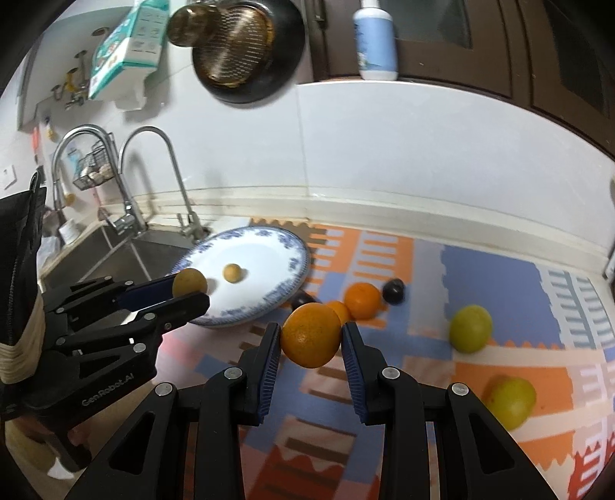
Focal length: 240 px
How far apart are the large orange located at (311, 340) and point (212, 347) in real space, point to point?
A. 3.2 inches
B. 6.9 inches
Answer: B.
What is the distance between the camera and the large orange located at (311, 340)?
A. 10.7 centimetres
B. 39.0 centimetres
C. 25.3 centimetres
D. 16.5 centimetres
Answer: A.
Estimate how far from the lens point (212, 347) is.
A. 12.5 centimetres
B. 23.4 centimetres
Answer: B.
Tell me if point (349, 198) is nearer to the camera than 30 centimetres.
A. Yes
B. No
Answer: B.
